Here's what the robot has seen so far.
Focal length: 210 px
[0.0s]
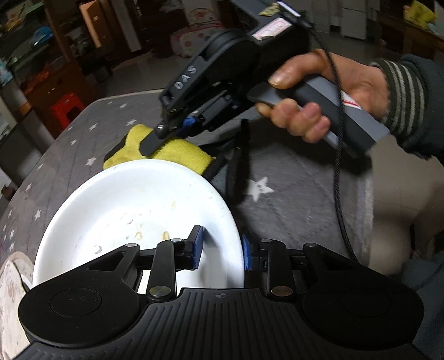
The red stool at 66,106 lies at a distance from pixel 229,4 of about 348 centimetres.
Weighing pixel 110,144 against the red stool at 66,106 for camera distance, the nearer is pixel 110,144.
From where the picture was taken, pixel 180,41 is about 266 centimetres away.
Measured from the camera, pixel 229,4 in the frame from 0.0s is 292 centimetres away.
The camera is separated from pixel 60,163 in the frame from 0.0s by 32 centimetres.
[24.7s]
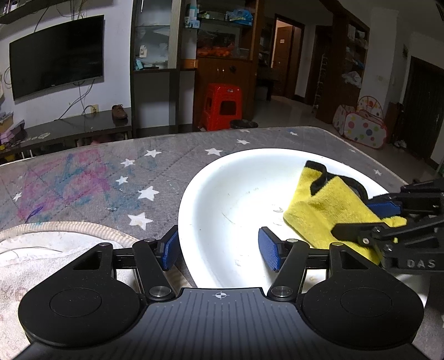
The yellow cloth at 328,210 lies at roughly 17 centimetres from the camera.
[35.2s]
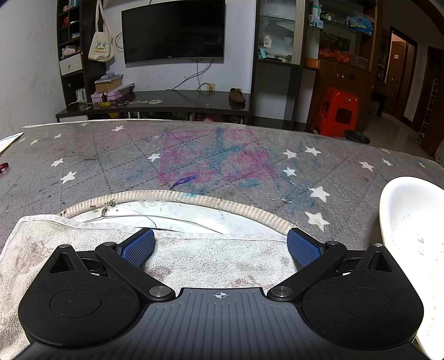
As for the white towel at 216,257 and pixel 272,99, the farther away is pixel 272,99.
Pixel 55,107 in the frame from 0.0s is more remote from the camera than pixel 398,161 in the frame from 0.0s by 45 centimetres.
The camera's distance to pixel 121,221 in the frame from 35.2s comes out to 16 centimetres.
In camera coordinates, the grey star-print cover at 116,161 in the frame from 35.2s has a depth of 24 centimetres.
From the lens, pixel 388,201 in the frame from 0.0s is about 88 centimetres away.
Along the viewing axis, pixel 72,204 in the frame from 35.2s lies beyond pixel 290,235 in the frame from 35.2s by 3 centimetres.
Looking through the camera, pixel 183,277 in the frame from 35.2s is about 12 centimetres away.
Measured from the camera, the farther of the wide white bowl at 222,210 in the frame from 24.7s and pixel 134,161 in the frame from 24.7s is pixel 134,161 in the frame from 24.7s.
